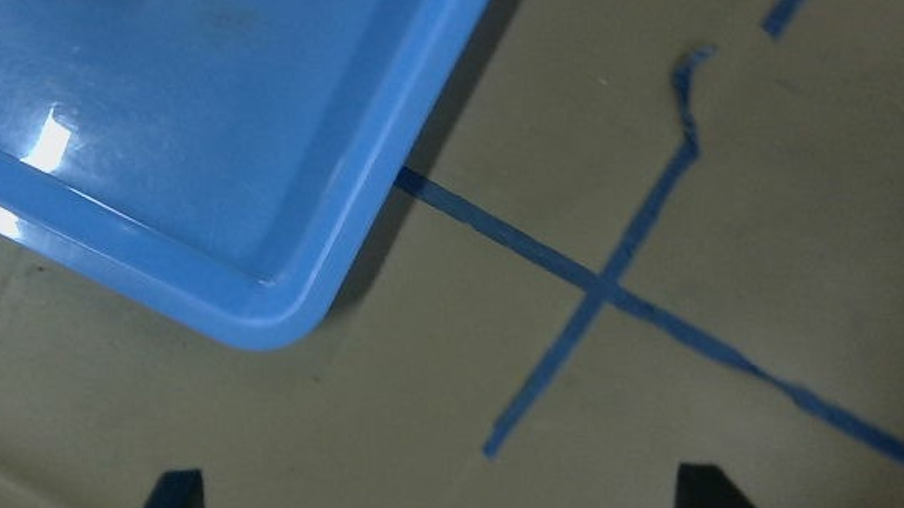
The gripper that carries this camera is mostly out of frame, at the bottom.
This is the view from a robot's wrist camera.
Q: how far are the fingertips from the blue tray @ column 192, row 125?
24.6 centimeters from the fingertips.

